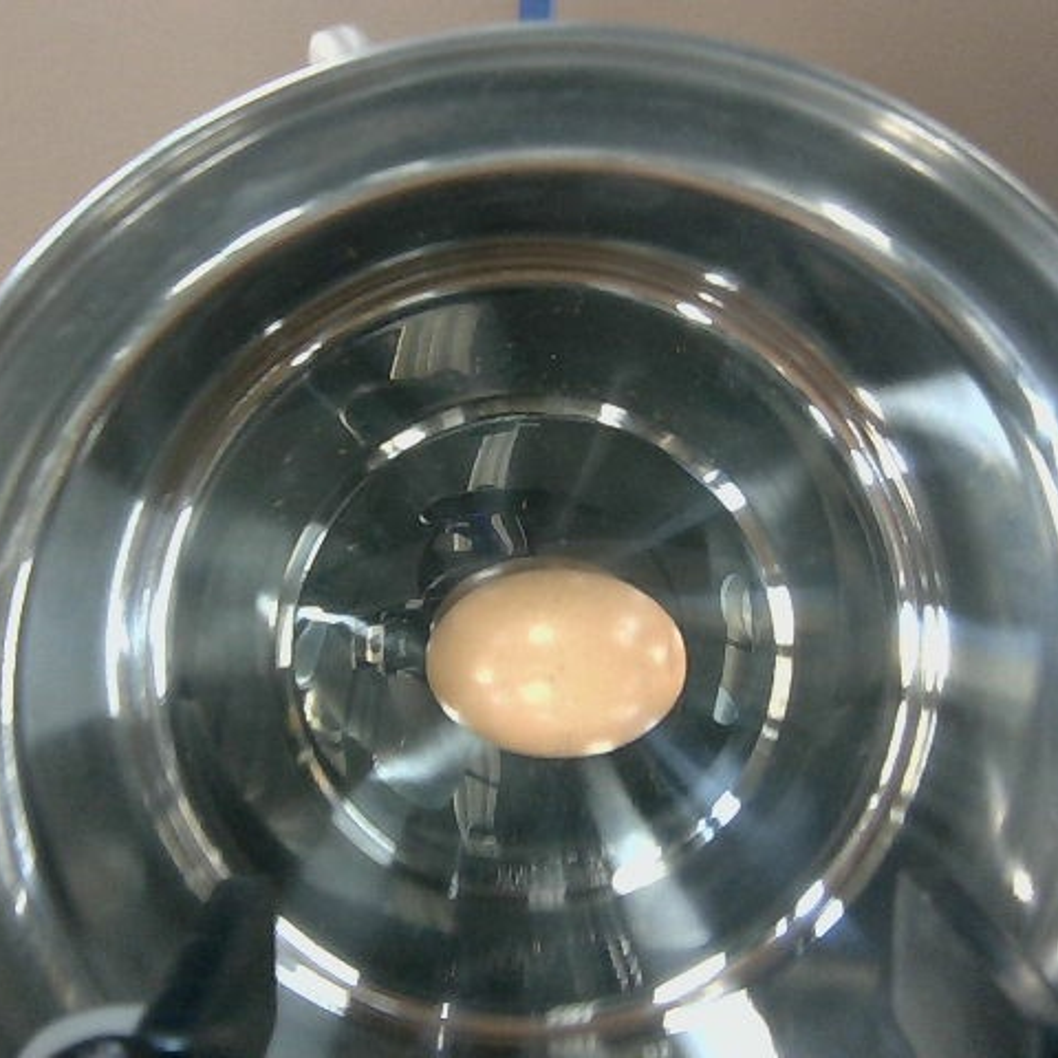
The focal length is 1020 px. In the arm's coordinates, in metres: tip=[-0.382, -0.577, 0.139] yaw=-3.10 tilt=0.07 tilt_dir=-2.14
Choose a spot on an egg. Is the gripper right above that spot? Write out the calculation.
Egg: at (554, 660)
Spot straight below the gripper: (541, 771)
Error right in the picture ≈ 0.002 m
Error up in the picture ≈ 0.027 m
Picture right, in the arm's axes = (cos(yaw), sin(yaw)) = (cos(-3.10), sin(-3.10)) = (-0.999, -0.042)
Picture up, in the arm's axes = (-sin(yaw), cos(yaw)) = (0.042, -0.999)
Move = error right × picture right + error up × picture up = 0.002 × (-0.999, -0.042) + 0.027 × (0.042, -0.999) = (-0.001, -0.027) m
New position = tip + move = (-0.382, -0.577) + (-0.001, -0.027) = (-0.383, -0.604) m
Length of the move = √((-0.001)² + (-0.027)²) = 0.027 m
Lined up (within 0.02 m)? 0.027 ≥ 0.02, so no
